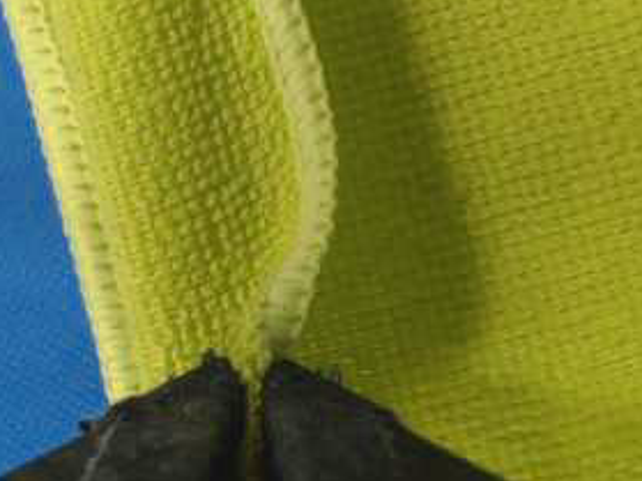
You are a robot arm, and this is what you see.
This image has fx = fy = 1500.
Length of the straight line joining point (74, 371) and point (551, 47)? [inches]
3 inches.

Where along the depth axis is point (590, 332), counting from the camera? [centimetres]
17 centimetres.

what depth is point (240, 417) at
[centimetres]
13 centimetres.

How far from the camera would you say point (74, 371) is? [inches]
8 inches.

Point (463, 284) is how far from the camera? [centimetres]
18 centimetres.

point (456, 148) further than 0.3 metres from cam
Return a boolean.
False

